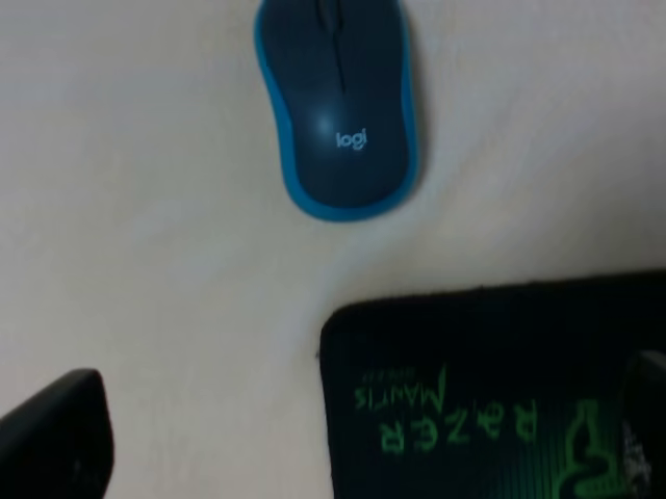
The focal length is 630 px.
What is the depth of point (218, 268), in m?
0.27
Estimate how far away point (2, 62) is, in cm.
25.6
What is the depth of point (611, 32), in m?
0.27
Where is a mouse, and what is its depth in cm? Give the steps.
Pixel: (334, 56)
Opposite edges: (274, 113), (413, 101)
Span in the image = sqrt((413 - 274)^2 + (113 - 101)^2) = 140 px
True span: about 5.3 cm
Distance = focal length * true span / span in the image = 630 * 5.3 / 140 = 23.9 cm
